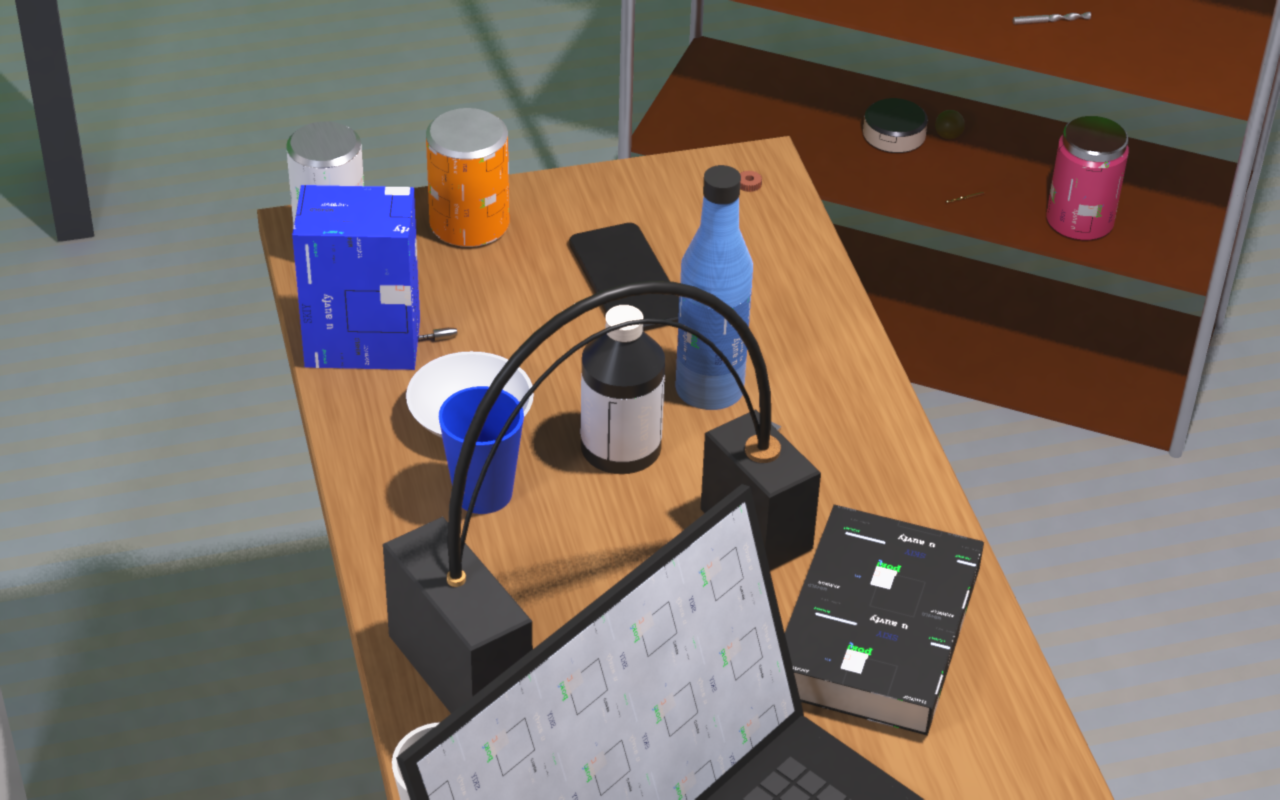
If you measured straight from pixel <1092, 179> to the book located at <881, 617> with a ruler, what would you get? (Unit: meters) Round it. Number only.

1.4

If I'm looking through this camera, how far away is the book located at <881, 617>? (Unit: meters) Round it. Number only.

1.9

The cup located at <505, 457> vs the gear located at <750, 181>: is the first one farther from the camera? (yes/no)

no

depth from camera for pixel <1092, 179>
(Unit: meters) Round it. Number only.

3.1

Work out how far the bottle located at <622, 397> is from the camera's viewpoint. (Unit: meters) Round it. Number only.

2.0

Depth reading at pixel <615, 721>? (Unit: meters) Round it. Number only.

1.7

Which is farther away in this picture, pixel <690, 263> or pixel <97, 573>?

pixel <97, 573>

